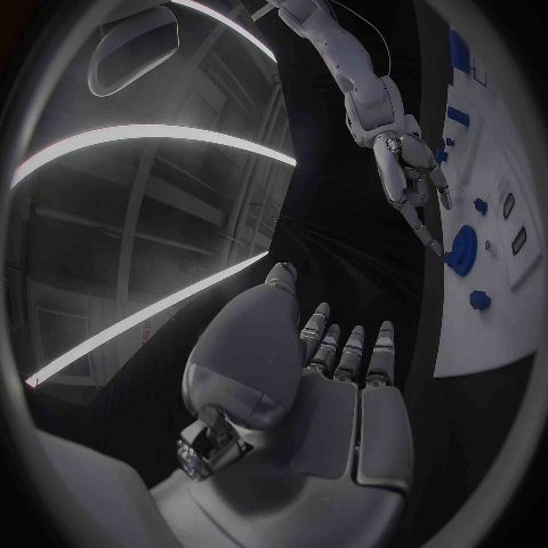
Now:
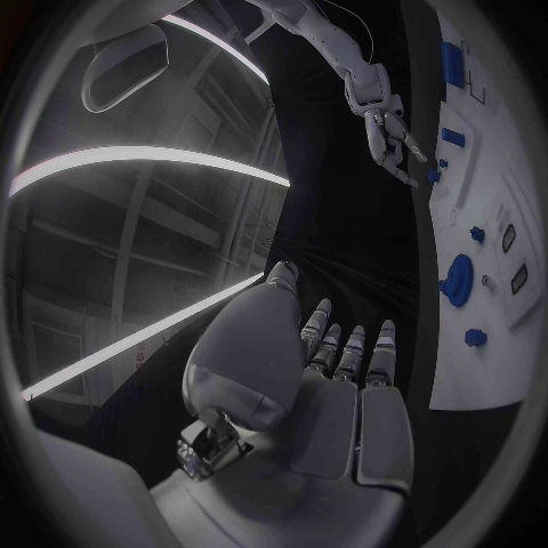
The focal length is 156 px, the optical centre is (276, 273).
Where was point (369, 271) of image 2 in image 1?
[374, 252]
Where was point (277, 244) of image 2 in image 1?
[283, 222]
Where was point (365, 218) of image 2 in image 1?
[372, 200]
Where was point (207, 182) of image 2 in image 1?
[212, 160]
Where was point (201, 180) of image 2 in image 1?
[206, 159]
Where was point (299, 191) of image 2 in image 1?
[306, 169]
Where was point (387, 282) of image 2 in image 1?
[392, 265]
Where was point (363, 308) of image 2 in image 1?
[367, 289]
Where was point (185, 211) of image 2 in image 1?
[190, 190]
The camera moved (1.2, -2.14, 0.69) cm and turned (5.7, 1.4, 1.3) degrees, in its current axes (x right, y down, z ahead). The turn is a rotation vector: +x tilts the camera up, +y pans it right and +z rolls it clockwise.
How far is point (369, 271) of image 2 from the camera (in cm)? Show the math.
Same point in image 1: (374, 252)
Lens distortion: too large to triangulate
Depth by eye ≈ 101.0 cm
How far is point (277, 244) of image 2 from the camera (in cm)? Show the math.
Same point in image 1: (283, 222)
Lens distortion: too large to triangulate
Depth by eye ≈ 159.2 cm
